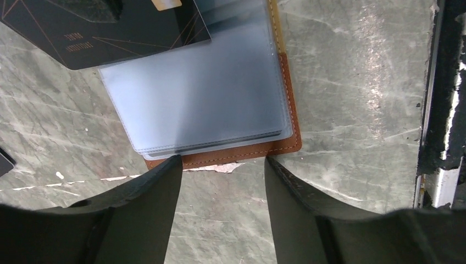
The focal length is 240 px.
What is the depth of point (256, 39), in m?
0.111
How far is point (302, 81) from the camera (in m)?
0.125
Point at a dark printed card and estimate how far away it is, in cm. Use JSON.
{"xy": [93, 33], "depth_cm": 10.6}
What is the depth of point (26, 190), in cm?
20.9
